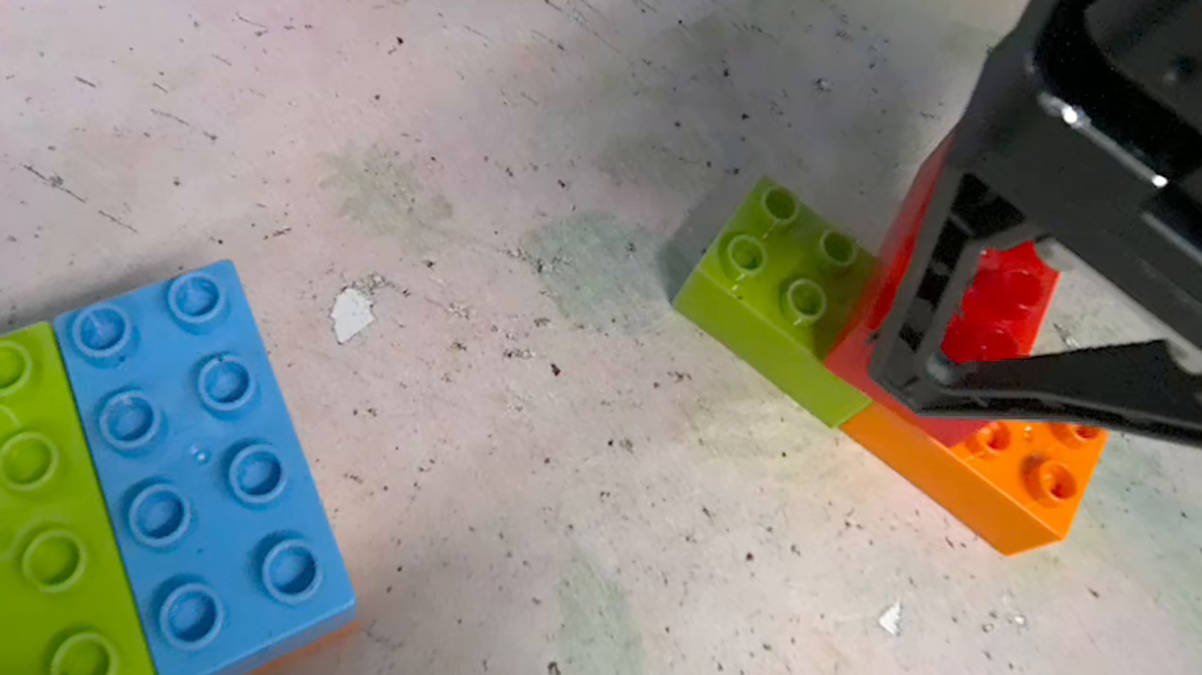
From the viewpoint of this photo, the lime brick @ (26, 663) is 0.133 meters away.
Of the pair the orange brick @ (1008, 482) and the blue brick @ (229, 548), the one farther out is the orange brick.
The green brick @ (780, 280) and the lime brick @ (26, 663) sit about 0.156 meters from each other.
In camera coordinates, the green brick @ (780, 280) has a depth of 0.196 meters.
